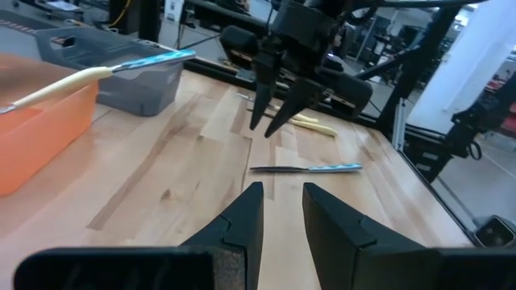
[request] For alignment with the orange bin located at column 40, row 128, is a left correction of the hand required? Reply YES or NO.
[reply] YES
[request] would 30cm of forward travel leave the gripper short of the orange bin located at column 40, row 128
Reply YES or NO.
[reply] NO
